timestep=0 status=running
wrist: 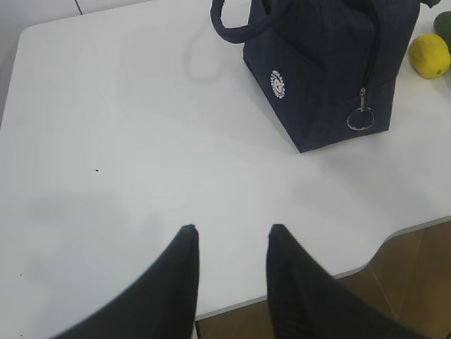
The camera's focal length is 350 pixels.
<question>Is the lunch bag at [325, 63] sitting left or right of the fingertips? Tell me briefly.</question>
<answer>Right, that's it.</answer>
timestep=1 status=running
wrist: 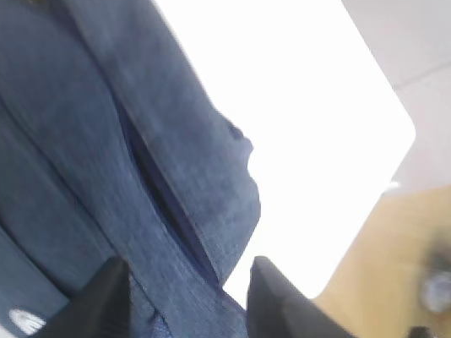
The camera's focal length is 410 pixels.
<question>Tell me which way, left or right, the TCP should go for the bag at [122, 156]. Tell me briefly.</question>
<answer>Pretty sure it's left.</answer>
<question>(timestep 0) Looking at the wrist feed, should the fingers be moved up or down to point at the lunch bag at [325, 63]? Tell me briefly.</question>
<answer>Up in the wrist-cam view.</answer>
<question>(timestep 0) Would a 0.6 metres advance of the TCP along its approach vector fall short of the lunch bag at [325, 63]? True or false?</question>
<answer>false</answer>
